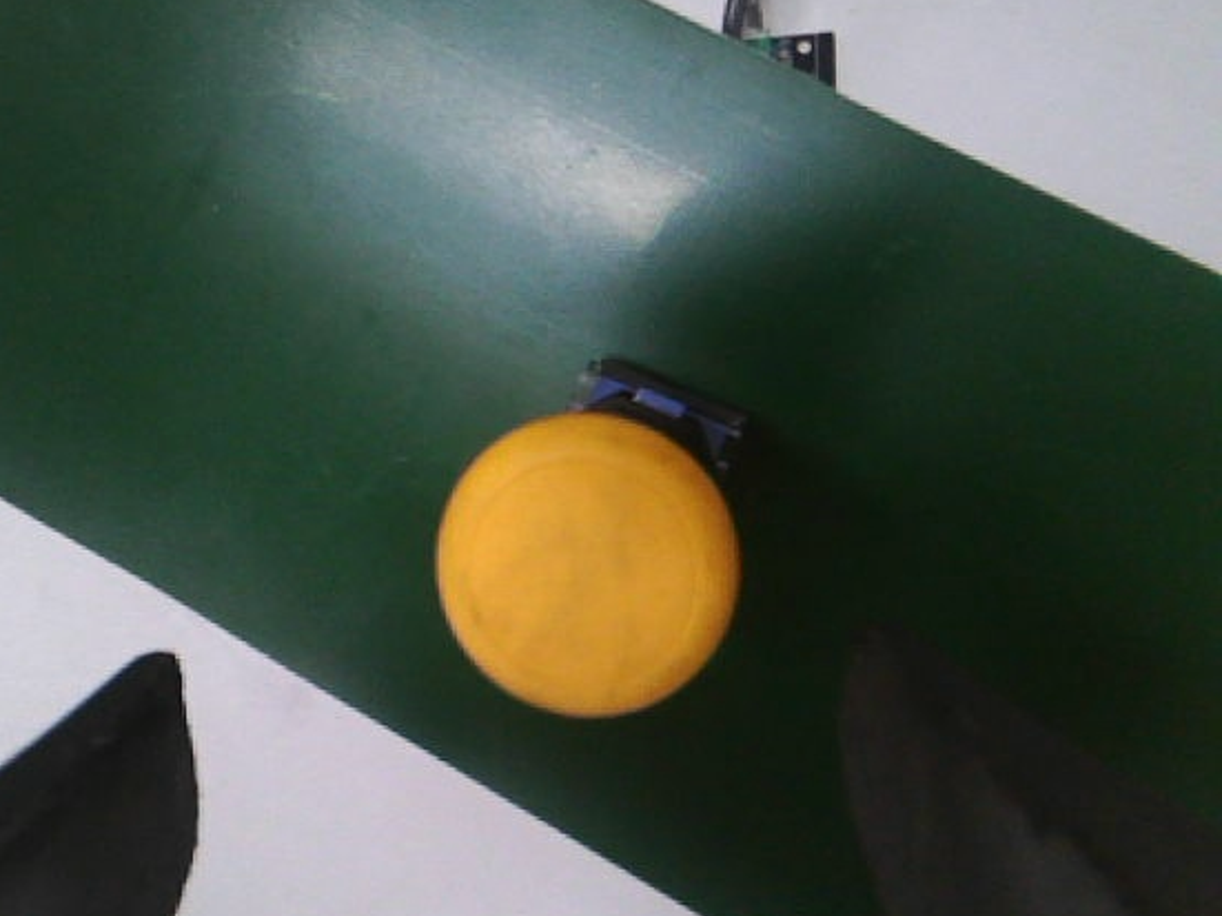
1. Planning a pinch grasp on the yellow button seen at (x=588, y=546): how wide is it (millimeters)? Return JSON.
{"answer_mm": 35}
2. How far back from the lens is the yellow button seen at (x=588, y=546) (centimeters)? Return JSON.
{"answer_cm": 12.5}
